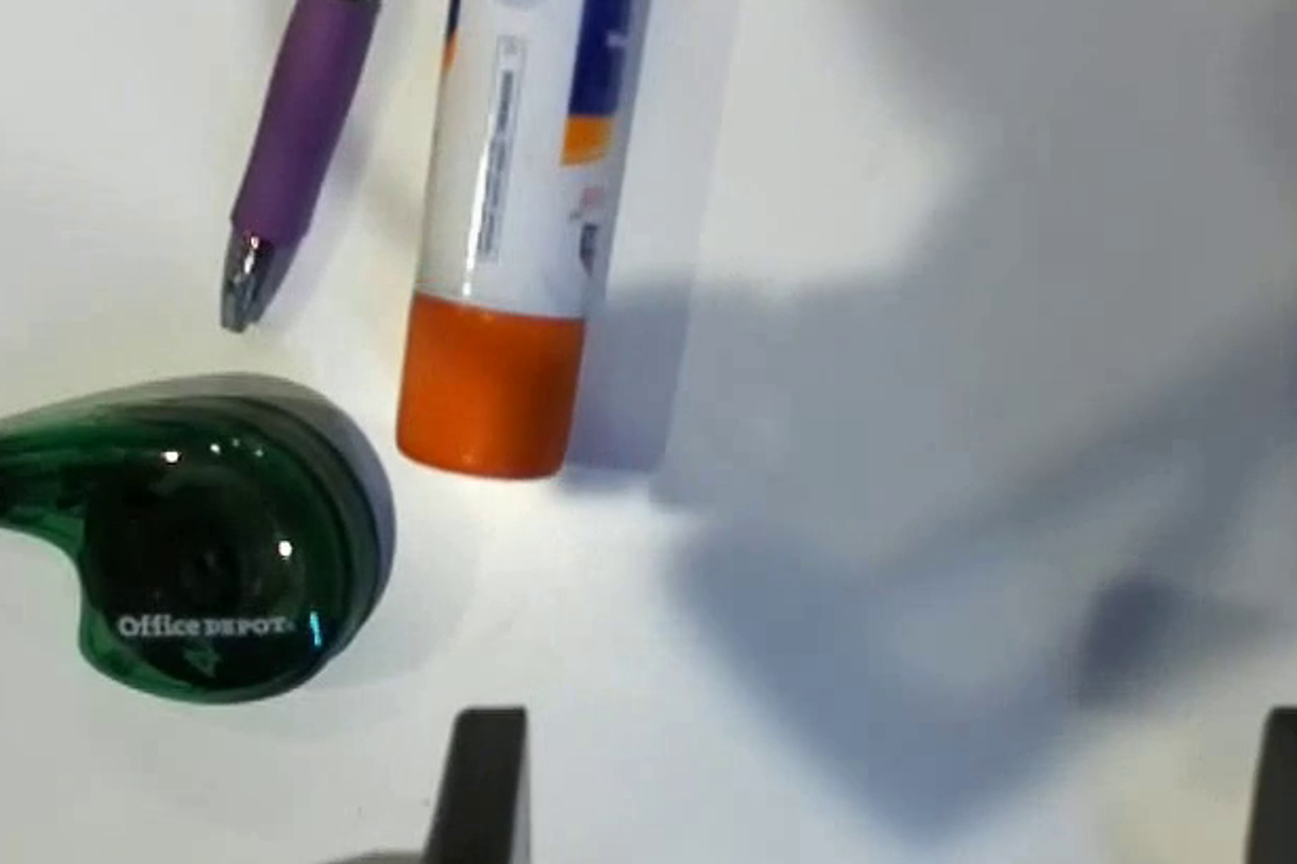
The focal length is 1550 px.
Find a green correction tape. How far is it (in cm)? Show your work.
Location: (205, 539)
Edge pixels: (117, 388), (187, 702)
Apparent size = sqrt((187 - 117)**2 + (702 - 388)**2) = 322 px
True size ~ 5.4 cm
Distance from the camera = focal length * true size / apparent size = 1550 * 5.4 / 322 = 26.0 cm
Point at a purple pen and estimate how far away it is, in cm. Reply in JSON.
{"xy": [311, 106], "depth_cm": 24.7}
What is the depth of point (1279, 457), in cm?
26.3
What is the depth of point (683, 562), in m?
0.273
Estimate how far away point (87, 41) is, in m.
0.256
